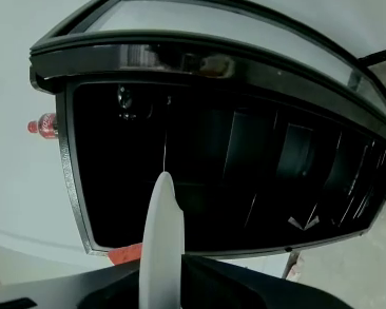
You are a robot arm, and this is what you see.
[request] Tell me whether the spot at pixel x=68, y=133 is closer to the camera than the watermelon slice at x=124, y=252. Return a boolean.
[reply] False
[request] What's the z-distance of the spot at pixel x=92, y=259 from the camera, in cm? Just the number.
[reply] 64.0
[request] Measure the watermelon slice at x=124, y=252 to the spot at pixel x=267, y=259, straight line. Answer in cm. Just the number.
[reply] 90.0
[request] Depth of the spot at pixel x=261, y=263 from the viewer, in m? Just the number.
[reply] 0.720
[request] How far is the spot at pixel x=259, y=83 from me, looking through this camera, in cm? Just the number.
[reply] 20.4
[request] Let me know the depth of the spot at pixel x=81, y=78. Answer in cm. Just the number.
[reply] 18.8
